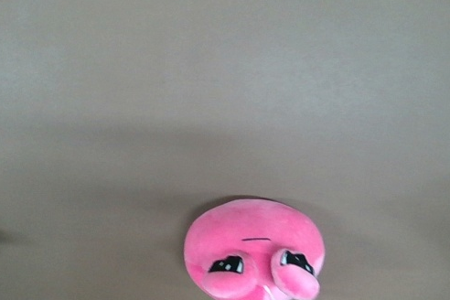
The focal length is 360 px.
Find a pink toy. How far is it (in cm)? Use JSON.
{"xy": [254, 251], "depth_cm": 42.0}
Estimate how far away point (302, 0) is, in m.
0.47
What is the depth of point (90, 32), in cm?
49.8
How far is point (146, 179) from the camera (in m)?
0.55
